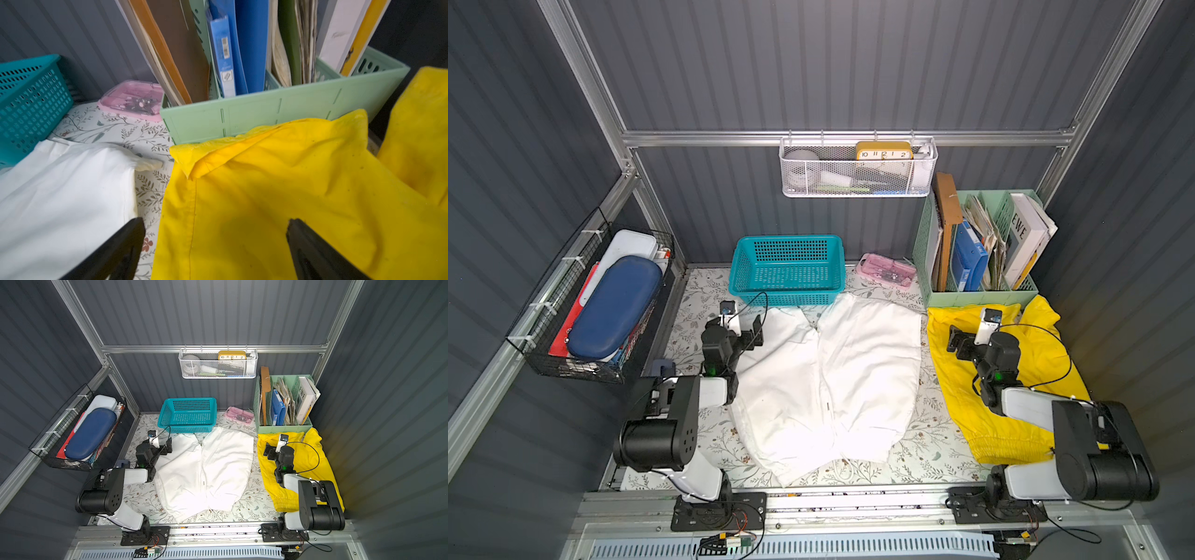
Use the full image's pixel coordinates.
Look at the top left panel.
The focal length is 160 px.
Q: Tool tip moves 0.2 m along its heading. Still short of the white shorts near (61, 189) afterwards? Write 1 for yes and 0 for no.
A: 0
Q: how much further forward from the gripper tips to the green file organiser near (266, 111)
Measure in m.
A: 0.151
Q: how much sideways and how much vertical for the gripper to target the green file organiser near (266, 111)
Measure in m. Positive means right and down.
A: 0.067, -0.019
